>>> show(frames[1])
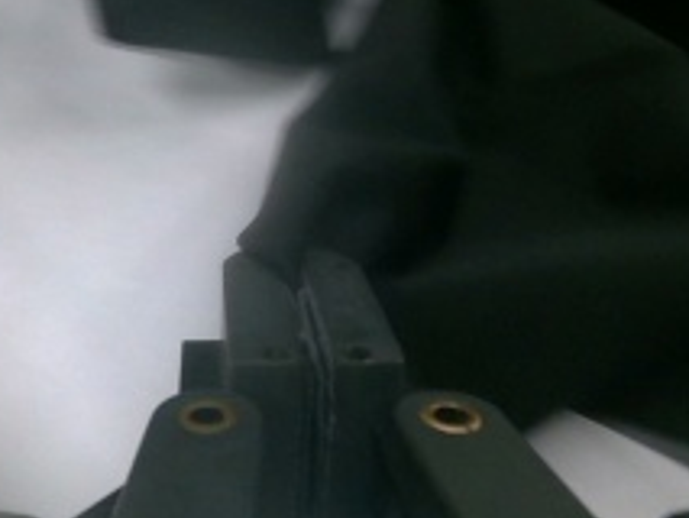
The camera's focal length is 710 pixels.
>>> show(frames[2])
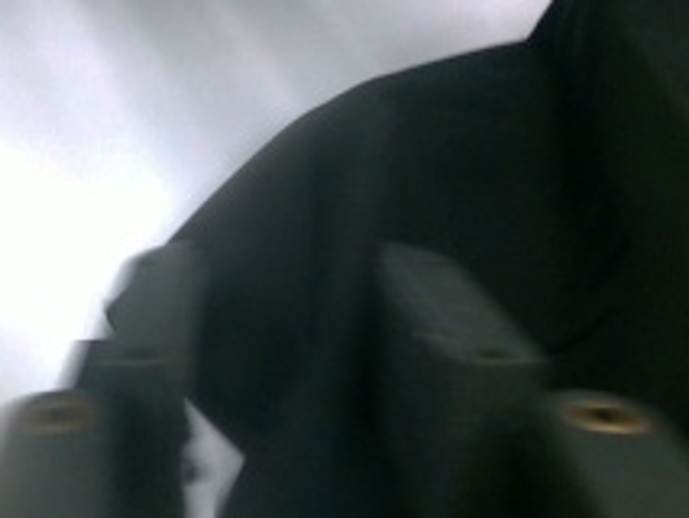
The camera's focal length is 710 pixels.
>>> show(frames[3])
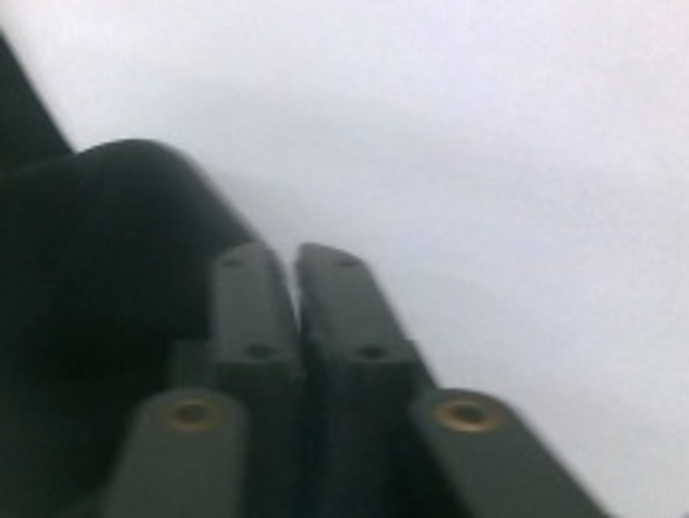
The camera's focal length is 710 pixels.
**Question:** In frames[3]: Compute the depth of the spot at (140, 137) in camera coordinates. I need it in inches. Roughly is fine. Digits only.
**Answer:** 6

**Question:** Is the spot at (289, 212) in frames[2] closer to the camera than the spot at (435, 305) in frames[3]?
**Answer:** yes

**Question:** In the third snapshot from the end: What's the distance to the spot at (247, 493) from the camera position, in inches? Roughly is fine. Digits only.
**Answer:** 2

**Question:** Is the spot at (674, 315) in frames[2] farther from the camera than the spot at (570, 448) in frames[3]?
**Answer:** no

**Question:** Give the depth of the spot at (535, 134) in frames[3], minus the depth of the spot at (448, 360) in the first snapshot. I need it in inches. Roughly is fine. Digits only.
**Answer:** 2

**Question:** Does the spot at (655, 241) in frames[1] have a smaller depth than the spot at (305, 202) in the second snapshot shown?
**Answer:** no

